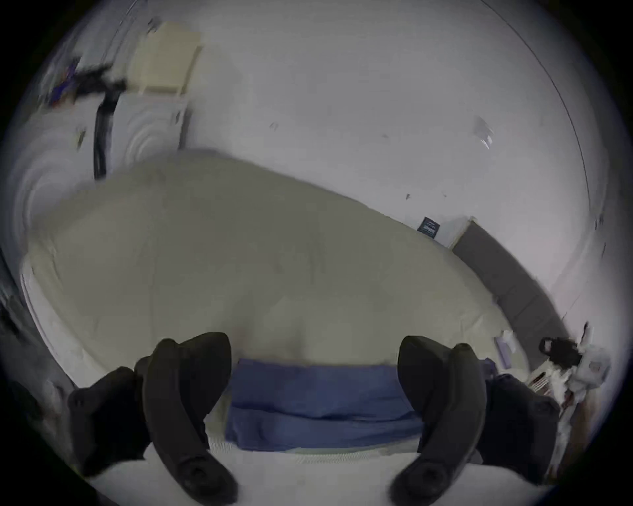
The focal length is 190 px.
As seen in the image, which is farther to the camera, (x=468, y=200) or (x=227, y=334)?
(x=468, y=200)

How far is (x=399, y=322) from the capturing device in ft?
1.276

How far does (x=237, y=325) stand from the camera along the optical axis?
0.813ft

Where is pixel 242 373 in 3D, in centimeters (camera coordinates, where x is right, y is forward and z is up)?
(-9.6, 19.9, -15.6)

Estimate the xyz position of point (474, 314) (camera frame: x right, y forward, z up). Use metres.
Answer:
(0.672, 0.581, -0.260)

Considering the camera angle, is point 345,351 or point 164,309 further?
point 345,351

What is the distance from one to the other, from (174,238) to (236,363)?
28.0 centimetres

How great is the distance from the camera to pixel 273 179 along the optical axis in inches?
33.68

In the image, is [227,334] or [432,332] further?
[432,332]

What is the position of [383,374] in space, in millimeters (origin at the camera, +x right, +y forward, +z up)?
(113, 261, -204)

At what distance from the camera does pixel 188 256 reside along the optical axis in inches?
11.80

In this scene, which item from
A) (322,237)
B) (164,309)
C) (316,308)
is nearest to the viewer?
(164,309)

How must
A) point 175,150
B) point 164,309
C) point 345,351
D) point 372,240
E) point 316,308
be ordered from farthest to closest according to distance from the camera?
point 175,150, point 372,240, point 316,308, point 345,351, point 164,309

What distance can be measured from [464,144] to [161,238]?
1.649 metres

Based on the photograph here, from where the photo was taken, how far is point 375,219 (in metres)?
0.964

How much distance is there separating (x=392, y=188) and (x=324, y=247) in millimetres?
897

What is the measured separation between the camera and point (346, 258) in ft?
1.678

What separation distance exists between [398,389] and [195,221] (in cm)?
53.7

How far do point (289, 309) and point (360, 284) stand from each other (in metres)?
0.205

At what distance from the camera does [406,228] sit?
44.37 inches

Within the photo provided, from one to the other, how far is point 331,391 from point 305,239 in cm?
37.0

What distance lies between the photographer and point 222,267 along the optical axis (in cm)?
31.8

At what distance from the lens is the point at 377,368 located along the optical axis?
0.272m
